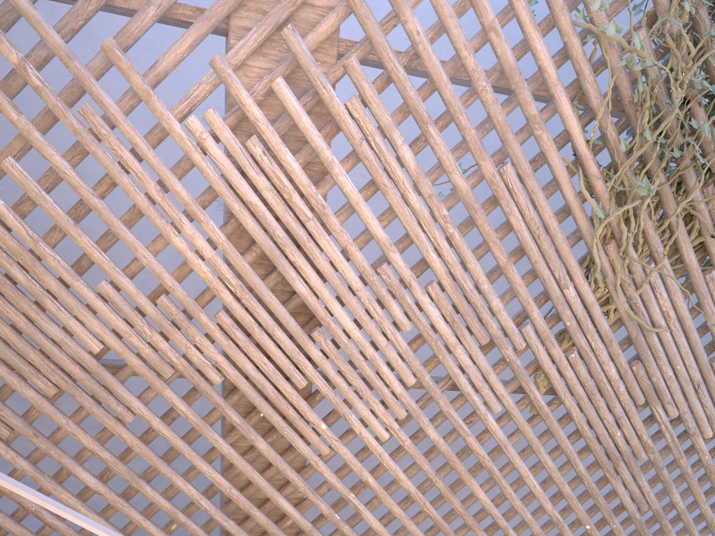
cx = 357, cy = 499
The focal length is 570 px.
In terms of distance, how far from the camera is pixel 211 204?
8.76ft

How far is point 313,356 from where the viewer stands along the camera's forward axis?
60.3 inches

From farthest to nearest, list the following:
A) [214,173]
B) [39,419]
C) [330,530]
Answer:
1. [330,530]
2. [39,419]
3. [214,173]

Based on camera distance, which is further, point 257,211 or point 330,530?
point 330,530

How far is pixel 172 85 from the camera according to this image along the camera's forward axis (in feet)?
8.07

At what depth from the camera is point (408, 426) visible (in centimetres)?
328

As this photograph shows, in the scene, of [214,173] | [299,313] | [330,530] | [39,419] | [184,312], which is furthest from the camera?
[330,530]

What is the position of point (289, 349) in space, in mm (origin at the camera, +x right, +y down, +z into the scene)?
(-178, -392, 1504)

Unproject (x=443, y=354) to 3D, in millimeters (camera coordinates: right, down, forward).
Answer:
(241, -406, 1620)

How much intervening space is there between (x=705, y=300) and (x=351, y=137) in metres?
1.19

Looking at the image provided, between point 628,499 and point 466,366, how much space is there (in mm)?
835

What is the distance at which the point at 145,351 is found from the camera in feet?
4.64

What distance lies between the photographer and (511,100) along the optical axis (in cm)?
144

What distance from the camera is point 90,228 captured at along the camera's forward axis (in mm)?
2639

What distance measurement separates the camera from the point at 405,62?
135 centimetres

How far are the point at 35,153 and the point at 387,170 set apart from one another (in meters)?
1.96

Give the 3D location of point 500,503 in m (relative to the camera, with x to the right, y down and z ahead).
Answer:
(0.49, 0.02, 1.97)

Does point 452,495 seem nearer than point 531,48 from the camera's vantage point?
No

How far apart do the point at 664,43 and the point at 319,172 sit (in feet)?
3.14

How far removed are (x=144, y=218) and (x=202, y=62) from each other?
68cm

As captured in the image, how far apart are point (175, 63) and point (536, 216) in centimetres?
93

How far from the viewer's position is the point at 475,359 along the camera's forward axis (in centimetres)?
166

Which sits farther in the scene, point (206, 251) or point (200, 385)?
point (200, 385)
